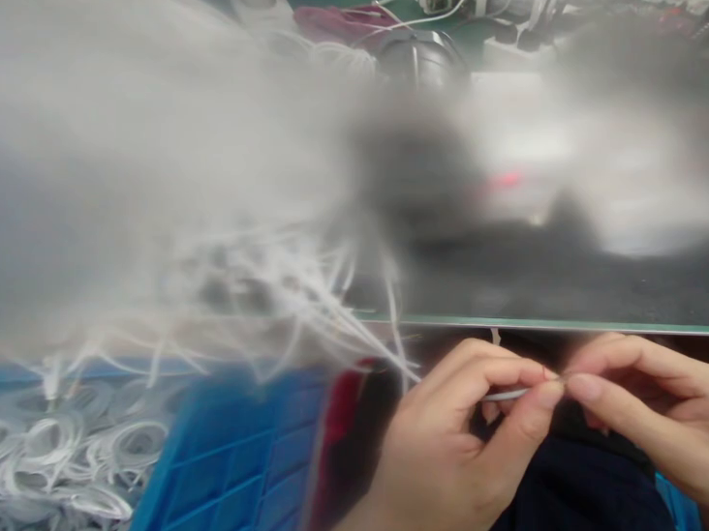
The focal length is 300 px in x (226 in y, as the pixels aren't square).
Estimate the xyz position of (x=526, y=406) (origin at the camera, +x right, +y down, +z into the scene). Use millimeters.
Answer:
(81, 95, 137)

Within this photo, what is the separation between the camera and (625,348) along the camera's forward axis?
125mm

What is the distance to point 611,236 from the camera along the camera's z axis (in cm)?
24.7

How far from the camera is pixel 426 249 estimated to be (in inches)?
11.74

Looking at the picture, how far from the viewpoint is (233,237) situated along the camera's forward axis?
34.2 cm

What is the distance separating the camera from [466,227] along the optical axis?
293 mm

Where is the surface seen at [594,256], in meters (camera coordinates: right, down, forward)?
(0.232, -0.011, 0.246)

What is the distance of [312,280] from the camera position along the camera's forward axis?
1.024 feet

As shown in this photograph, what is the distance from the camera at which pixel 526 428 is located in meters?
0.13

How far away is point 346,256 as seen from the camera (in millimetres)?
318

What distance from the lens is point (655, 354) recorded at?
11.5 cm
